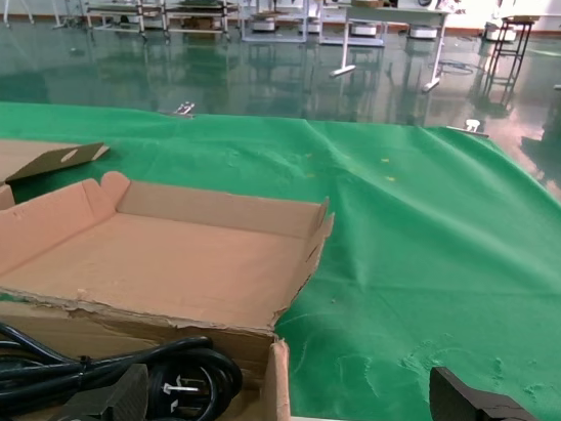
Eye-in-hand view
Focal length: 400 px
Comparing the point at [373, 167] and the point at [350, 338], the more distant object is the point at [373, 167].
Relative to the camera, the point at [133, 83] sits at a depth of three hundred twenty-four centimetres.
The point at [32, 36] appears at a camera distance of four hundred fifty centimetres.
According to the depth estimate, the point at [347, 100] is two hundred ninety-two centimetres from the camera.
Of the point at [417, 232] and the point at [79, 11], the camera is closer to the point at [417, 232].
